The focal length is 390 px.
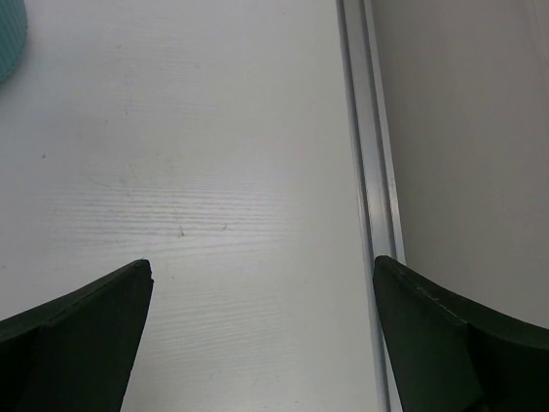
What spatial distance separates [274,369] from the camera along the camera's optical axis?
0.33 metres

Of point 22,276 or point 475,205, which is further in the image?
point 475,205

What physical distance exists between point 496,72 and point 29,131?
0.40 meters

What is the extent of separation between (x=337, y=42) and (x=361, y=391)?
364 mm

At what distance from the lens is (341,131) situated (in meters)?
0.41

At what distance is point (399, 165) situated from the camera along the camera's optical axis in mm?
448

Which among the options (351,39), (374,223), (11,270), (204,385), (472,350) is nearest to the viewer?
(472,350)

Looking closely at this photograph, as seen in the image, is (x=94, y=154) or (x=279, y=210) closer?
(x=94, y=154)

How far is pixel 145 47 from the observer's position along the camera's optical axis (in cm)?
34.9

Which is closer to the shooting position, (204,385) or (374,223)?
(204,385)

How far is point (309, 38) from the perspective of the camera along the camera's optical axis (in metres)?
0.42

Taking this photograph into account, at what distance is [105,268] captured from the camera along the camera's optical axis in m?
0.30

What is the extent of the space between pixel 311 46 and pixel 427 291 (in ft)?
1.21

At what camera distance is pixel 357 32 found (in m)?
0.46

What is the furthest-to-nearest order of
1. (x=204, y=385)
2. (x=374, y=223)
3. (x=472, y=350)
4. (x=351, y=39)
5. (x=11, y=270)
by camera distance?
(x=351, y=39) → (x=374, y=223) → (x=204, y=385) → (x=11, y=270) → (x=472, y=350)

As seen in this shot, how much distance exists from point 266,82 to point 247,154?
0.08 m

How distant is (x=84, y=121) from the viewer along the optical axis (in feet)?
1.04

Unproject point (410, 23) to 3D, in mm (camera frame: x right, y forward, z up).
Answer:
(159, 451, 213)

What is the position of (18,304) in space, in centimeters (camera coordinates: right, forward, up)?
(-18.6, 27.5, -7.1)

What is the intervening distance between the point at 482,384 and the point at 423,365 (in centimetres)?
2.9

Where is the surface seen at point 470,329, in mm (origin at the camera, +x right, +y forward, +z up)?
(40, 76, -25)

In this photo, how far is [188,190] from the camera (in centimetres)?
33.6

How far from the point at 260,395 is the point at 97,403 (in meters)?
0.25
